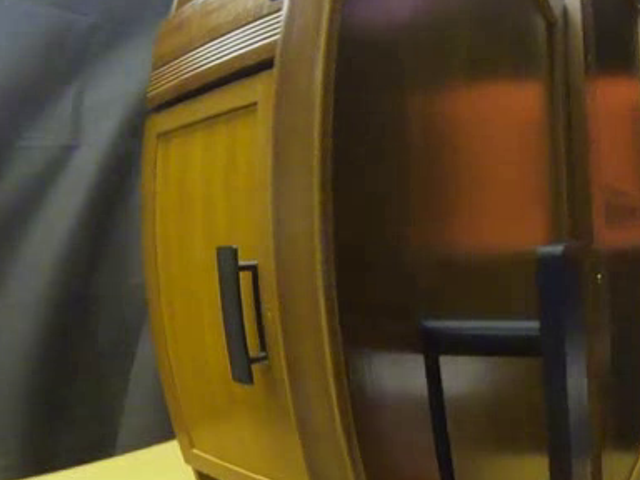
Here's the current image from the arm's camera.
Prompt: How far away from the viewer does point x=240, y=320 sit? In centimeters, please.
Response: about 51.8 centimeters

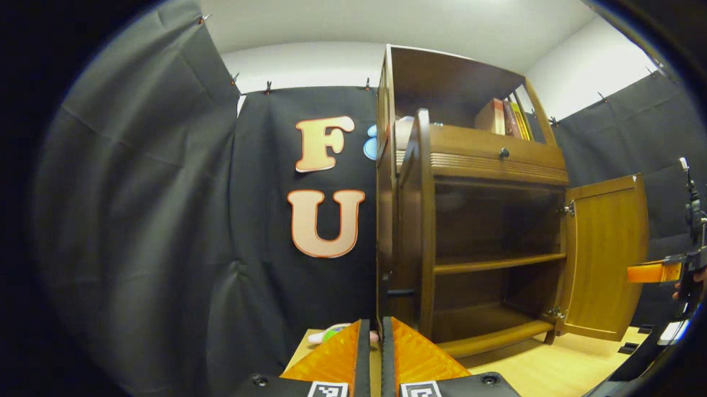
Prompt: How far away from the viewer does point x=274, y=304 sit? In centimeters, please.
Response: about 90.0 centimeters

